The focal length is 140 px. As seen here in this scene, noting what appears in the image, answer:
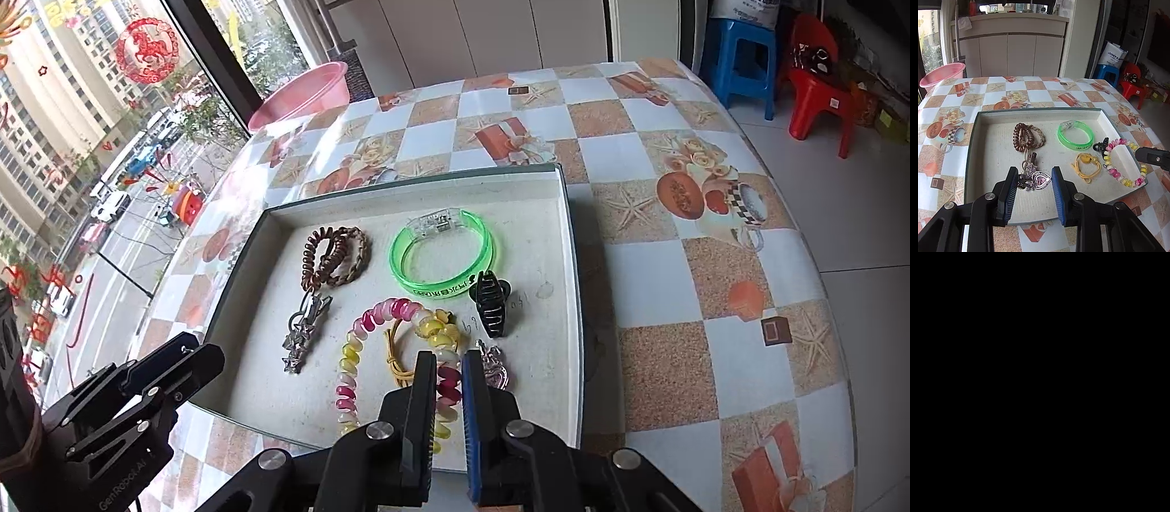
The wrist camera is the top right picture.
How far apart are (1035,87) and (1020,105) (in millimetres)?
109

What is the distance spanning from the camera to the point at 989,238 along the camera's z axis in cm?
4.0

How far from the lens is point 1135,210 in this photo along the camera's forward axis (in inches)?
6.76

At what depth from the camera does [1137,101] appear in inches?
70.27

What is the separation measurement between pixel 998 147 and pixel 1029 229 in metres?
0.149

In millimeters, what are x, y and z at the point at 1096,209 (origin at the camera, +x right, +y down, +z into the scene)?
(30, 45, 61)

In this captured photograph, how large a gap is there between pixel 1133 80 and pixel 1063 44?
3.698 feet

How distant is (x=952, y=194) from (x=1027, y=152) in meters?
0.144

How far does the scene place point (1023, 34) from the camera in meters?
1.130

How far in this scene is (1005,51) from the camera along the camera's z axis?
4.012ft

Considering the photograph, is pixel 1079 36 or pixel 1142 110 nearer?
pixel 1079 36

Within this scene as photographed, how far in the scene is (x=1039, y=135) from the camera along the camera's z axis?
0.264m

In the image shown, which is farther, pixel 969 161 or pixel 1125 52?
pixel 1125 52

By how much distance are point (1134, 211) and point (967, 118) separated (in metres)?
0.397

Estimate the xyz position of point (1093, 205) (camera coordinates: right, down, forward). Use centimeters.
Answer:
(2.9, 4.4, 6.4)

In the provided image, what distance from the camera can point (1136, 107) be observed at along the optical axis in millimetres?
1670

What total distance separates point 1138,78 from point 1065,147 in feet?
6.754

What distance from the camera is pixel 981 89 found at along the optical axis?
0.386m

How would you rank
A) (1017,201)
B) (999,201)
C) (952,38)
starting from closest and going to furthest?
(999,201) < (1017,201) < (952,38)

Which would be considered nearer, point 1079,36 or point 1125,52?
point 1079,36

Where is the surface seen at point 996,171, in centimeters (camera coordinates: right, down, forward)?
(-7.5, 7.3, 20.1)

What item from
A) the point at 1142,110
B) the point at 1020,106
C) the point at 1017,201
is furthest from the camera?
the point at 1142,110

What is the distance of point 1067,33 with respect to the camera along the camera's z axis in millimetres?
1161
